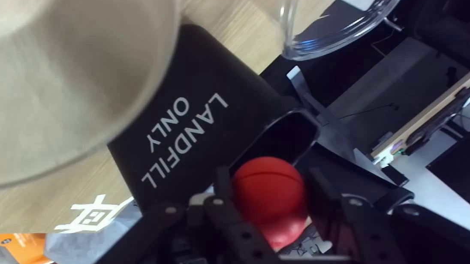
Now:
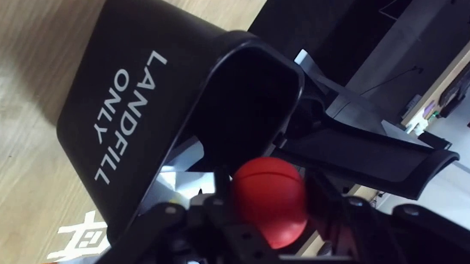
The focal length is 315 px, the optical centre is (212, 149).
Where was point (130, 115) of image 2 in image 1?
[186, 138]
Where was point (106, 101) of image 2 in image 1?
[163, 119]
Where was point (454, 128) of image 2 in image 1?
[414, 167]
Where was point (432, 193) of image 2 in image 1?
hidden
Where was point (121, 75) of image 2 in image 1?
[181, 102]
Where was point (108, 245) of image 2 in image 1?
[105, 225]
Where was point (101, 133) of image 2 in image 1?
[153, 144]
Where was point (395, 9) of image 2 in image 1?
[385, 46]
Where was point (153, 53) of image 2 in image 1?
[215, 95]
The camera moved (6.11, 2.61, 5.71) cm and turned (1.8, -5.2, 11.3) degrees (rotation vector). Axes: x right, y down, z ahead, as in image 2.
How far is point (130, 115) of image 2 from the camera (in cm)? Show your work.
Match in image 1: (186, 138)
Lens distortion: small
Corrected for the turn = (186, 138) rotated by (-1.8, 5.2, -11.3) degrees = (214, 150)
Disparity in x = 214 - 130 = 84 px
Pixels from centre = 214 - 212 = 2 px
Depth = (focal length * move right - pixels from centre * move ahead) / disparity = (315 * 6.11 - 2 * 5.71) / 84 = (1924.65 - 11.42) / 84 = 1913.23 / 84 = 22.8 cm
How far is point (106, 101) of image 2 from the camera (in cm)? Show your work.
Match in image 1: (163, 119)
Lens distortion: small
Corrected for the turn = (163, 119) rotated by (-1.8, 5.2, -11.3) degrees = (188, 136)
Disparity in x = 188 - 106 = 82 px
Pixels from centre = 188 - 212 = -24 px
Depth = (focal length * move right - pixels from centre * move ahead) / disparity = (315 * 6.11 - (-24) * 5.71) / 82 = (1924.65 - (-137.04)) / 82 = 2061.69 / 82 = 25.1 cm
